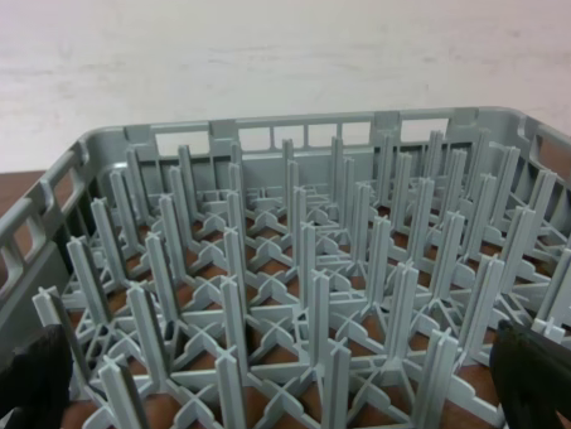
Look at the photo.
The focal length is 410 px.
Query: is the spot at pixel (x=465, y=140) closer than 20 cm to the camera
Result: No
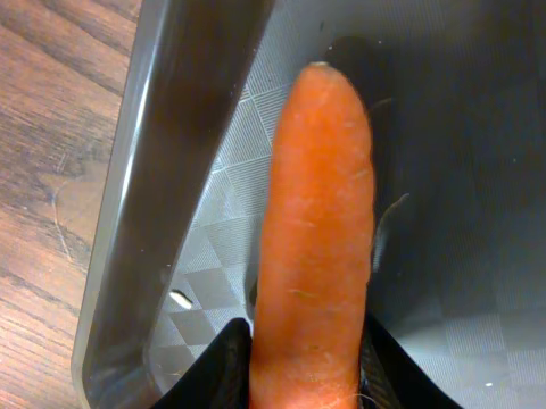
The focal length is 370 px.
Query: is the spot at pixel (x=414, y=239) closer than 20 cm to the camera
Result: Yes
